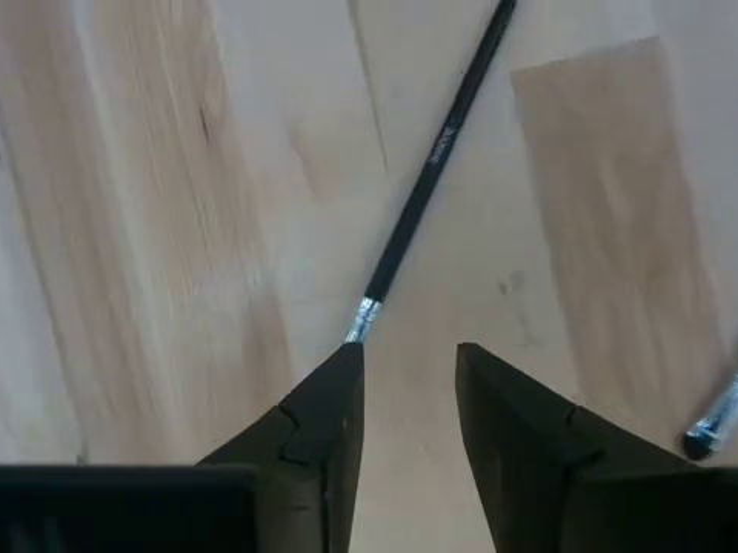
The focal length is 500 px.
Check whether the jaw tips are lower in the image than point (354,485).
No.

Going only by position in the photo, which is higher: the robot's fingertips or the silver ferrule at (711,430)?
The robot's fingertips are higher in the photo.

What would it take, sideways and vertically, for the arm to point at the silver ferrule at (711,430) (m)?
Move 0.098 m to the right and 0.042 m down to align with the silver ferrule at (711,430).

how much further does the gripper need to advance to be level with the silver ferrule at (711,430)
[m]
I'd say 0.033 m.

